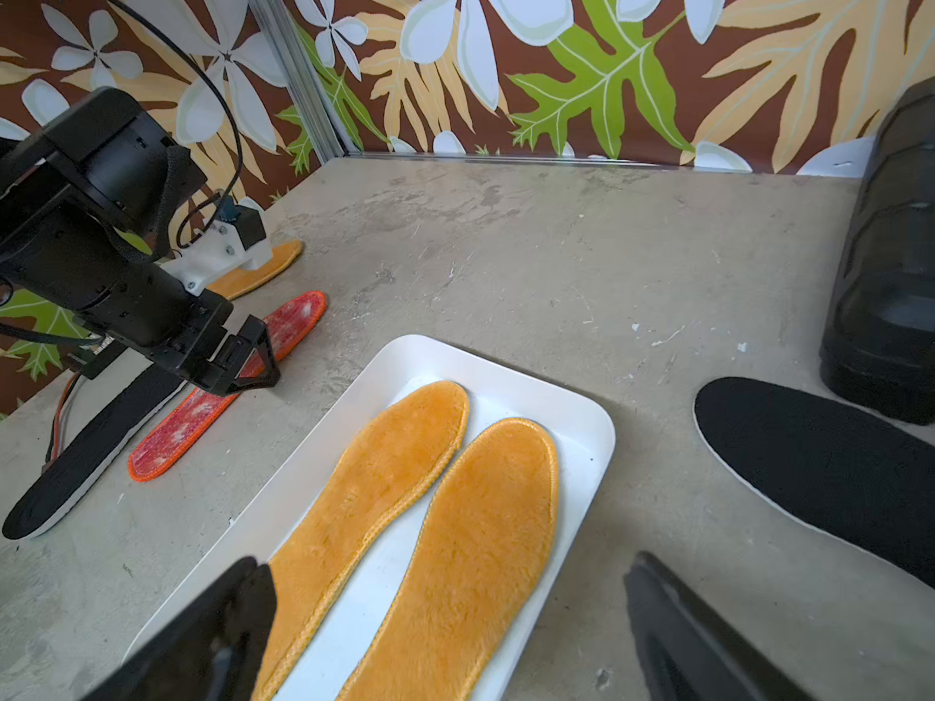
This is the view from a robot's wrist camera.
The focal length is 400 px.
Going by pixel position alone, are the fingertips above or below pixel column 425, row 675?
above

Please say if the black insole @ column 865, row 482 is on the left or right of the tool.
right

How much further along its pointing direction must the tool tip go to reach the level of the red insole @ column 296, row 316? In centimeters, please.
34.9 centimeters

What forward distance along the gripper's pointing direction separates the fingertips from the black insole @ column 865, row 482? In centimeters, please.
9.9 centimeters

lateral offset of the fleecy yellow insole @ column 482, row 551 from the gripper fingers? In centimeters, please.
right: 2.2 centimeters

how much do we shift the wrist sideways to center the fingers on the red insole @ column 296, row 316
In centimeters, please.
left: 16.5 centimeters

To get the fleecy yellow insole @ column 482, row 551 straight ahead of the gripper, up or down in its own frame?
down

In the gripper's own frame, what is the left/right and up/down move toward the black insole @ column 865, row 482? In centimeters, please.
right: 22.4 centimeters / down: 6.6 centimeters

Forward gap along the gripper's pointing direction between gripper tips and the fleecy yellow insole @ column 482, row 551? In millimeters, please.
98 millimeters

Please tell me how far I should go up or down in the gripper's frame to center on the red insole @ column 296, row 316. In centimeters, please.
down: 8.1 centimeters

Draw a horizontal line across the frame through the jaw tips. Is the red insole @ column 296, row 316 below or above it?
above

